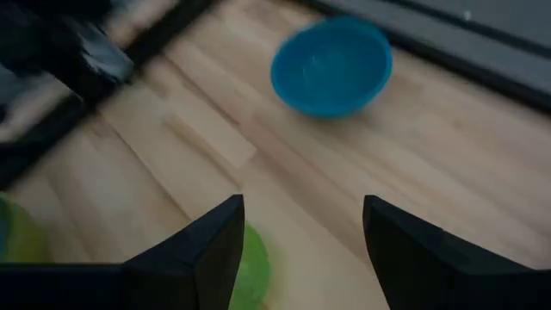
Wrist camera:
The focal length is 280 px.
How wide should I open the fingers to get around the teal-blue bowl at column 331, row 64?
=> 15.0 cm.
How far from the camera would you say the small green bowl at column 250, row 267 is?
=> 33.0 cm.
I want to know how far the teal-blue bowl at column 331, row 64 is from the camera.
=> 39.9 cm.
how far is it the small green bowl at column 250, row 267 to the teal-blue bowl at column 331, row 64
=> 29.3 cm.
